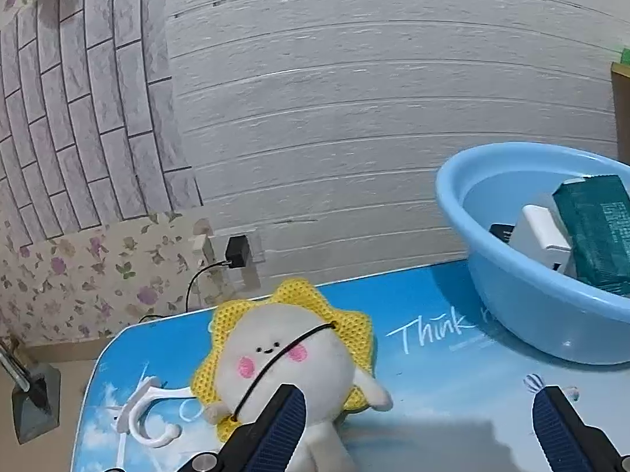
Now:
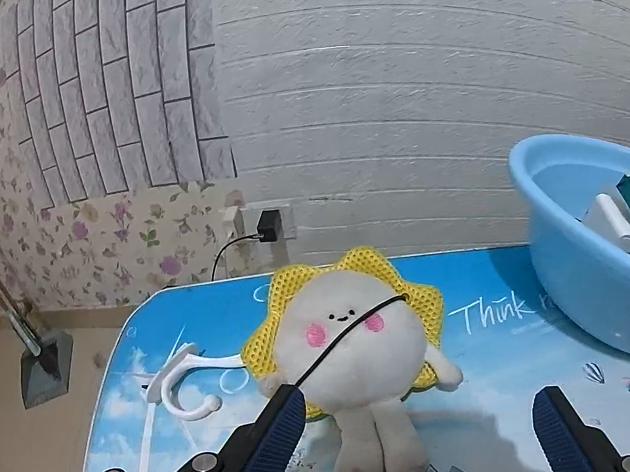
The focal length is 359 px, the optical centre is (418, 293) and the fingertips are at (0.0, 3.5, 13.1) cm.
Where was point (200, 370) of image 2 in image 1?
[162, 401]
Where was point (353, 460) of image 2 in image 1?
out of view
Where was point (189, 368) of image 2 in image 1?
[152, 400]
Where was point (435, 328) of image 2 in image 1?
[364, 352]
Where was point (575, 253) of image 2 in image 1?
[495, 270]
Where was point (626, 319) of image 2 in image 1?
[566, 328]
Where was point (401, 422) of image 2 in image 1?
[333, 443]
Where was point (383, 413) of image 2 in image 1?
[316, 436]
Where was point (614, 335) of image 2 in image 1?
[559, 344]
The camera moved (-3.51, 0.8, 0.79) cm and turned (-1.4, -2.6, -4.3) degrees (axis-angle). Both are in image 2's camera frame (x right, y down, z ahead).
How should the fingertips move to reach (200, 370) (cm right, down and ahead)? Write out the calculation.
Same point in image 1: (162, 401)
Lens distortion: too large to triangulate
Depth by eye ~ 20.9 cm
Right of the camera ~ -14.9 cm
Down from the camera ~ 5.3 cm
From the fingertips = (right, down, depth) - fingertips = (-14.9, 5.3, 20.9) - (0.0, 3.5, 13.1) = (-14.9, 1.8, 7.8) cm
Between the fingers? no
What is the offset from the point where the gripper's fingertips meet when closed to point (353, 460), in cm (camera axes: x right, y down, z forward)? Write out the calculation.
Same point in image 1: out of view, so can't triangulate
Depth by eye ~ 15.4 cm
Right of the camera ~ -3.0 cm
Down from the camera ~ 7.9 cm
From the fingertips = (right, down, depth) - fingertips = (-3.0, 7.9, 15.4) - (0.0, 3.5, 13.1) = (-3.0, 4.4, 2.3) cm
Between the fingers? no
